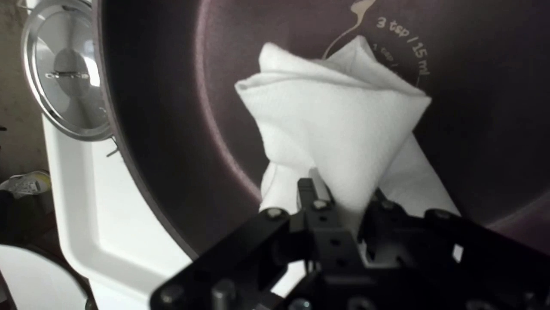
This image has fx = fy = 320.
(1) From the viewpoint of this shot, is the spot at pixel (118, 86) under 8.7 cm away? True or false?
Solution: False
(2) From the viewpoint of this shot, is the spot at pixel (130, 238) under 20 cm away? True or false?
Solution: False
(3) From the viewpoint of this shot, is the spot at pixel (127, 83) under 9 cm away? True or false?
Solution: False
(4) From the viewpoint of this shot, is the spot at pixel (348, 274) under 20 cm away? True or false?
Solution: True
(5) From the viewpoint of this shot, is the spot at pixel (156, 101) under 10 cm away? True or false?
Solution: False
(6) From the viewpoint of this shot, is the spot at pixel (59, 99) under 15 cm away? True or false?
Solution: False
